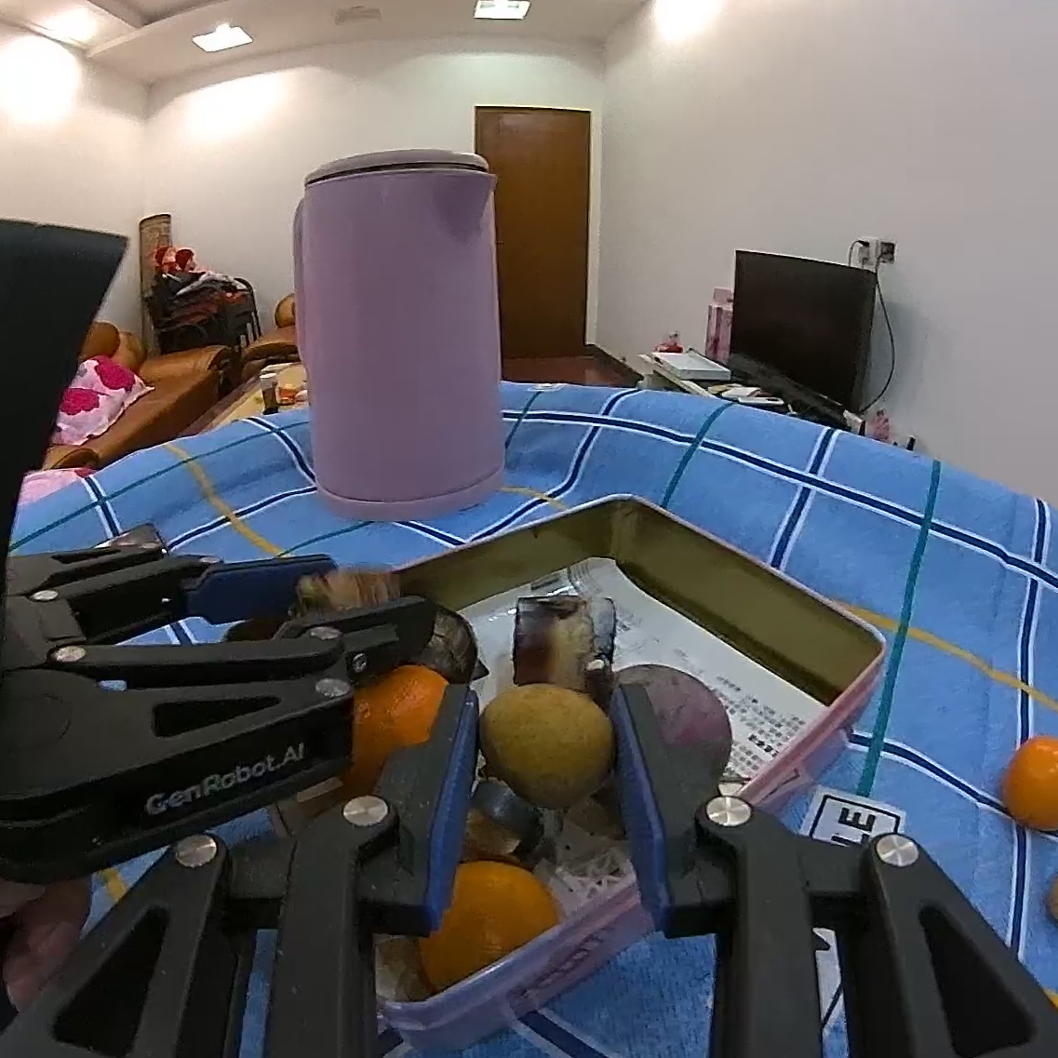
will need to grip the yellow-green fruit near (x=545, y=738), how wide is it
Report lengths in centimeters. around 2.7 cm
Tell me the distance from the camera to the yellow-green fruit near (x=545, y=738). Report lengths in centimeters. around 10.6 cm
Work out how far the cloth near (x=1022, y=625) is from the camera's viewpoint. Report lengths in centimeters. around 22.7 cm
The yellow-green fruit near (x=545, y=738) from the cloth near (x=1022, y=625), distance? Report lengths in centimeters. around 28.7 cm
